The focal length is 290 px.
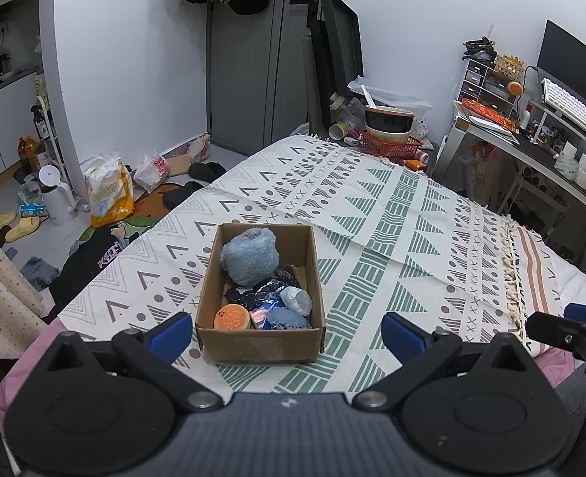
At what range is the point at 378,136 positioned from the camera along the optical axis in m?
0.840

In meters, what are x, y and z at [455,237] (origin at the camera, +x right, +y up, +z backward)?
(0.394, 0.005, -0.621)

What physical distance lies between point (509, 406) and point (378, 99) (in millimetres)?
1055

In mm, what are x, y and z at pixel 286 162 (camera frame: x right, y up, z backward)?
(-17, 211, -788)

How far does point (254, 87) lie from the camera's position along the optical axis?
146.9 cm

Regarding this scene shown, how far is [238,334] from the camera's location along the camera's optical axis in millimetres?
322

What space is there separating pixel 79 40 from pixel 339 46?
1.083 meters

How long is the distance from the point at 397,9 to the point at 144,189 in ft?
4.965

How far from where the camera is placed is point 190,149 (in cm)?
163.7

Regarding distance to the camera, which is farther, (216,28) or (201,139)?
(201,139)

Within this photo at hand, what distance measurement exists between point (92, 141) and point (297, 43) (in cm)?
110.3

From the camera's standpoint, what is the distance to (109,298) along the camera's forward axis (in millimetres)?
432

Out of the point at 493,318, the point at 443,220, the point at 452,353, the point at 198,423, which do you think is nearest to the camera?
the point at 198,423

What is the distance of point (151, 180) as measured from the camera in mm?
1368

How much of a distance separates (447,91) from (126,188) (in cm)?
150.7

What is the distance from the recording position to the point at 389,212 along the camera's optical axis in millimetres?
669

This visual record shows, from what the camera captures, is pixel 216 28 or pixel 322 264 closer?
pixel 322 264

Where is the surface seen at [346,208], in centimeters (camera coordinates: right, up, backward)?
(12.5, 7.1, -67.1)

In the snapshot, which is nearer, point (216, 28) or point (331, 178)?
point (331, 178)

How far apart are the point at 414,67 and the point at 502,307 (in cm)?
102.5

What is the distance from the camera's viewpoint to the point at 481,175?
961 millimetres

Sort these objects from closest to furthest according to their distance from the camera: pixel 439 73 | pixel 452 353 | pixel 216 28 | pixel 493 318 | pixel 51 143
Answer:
pixel 452 353 → pixel 493 318 → pixel 439 73 → pixel 51 143 → pixel 216 28

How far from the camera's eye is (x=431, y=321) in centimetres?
45.2
